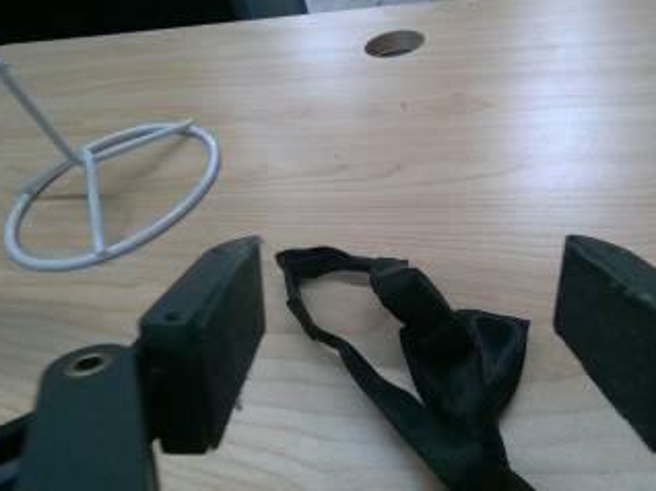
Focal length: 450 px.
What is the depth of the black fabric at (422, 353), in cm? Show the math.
Real size ~ 5.0 cm
Opposite edges: (371, 401), (472, 309)
Size in pixels = sqrt((472 - 371)**2 + (401 - 309)**2) = 137 px
Distance from the camera = focal length * real size / size in pixels = 450 * 5.0 / 137 = 16.4 cm
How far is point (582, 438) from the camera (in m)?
0.143
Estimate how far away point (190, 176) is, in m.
0.282
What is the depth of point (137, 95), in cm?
38.4
